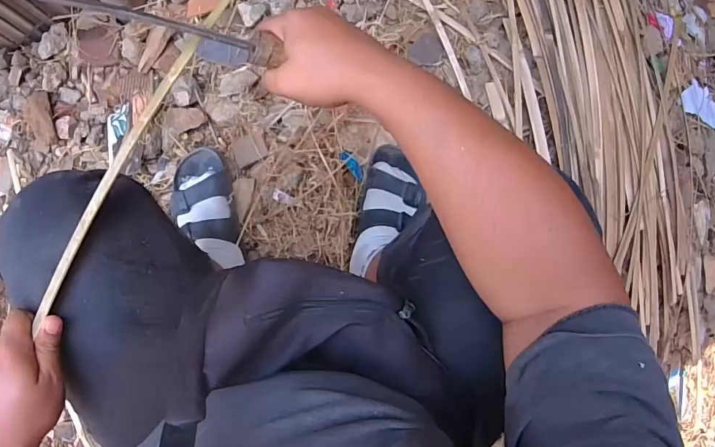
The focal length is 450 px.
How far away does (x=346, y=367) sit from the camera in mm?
376

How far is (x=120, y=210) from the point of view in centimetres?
36.0

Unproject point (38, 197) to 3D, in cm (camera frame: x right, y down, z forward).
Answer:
(-27.2, -2.3, 31.6)

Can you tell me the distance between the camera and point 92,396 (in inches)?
13.38

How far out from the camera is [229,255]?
638mm

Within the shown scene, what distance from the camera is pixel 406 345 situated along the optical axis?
1.209ft

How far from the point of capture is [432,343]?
0.40m

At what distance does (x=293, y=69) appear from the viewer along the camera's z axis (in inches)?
13.48

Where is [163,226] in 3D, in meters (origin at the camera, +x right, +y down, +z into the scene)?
(-0.178, 0.003, 0.389)

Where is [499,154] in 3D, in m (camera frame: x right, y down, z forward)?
(0.099, -0.045, 0.293)

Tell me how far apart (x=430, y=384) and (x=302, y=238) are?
390 mm

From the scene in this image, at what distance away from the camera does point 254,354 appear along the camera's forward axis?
0.32 metres

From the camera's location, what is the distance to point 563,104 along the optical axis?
73.5 centimetres
